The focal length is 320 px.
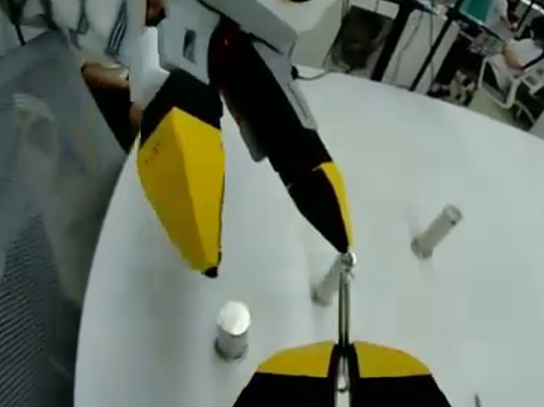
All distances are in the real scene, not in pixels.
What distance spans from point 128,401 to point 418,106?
23.88 inches

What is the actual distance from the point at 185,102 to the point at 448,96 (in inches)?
100.18

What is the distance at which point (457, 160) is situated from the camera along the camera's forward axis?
0.435 m

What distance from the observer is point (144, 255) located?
25.0 cm

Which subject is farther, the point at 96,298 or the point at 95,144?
the point at 95,144

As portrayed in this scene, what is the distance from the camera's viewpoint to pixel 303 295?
9.91 inches

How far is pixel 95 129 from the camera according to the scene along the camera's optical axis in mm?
282

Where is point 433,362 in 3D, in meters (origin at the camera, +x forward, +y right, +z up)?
(0.222, 0.132, -0.139)

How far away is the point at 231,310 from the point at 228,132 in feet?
0.809

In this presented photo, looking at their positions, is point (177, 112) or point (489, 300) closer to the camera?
point (177, 112)

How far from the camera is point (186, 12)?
0.123 meters

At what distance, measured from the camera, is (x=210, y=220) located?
100 millimetres

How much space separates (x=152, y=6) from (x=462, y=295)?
35.9cm

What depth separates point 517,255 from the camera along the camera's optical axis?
0.323 m

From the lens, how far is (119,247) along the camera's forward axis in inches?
9.81

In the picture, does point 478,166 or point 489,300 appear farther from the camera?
point 478,166

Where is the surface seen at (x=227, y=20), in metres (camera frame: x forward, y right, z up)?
(0.146, -0.028, 0.095)

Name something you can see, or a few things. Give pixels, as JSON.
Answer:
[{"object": "held cotter pin", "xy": [343, 304]}]
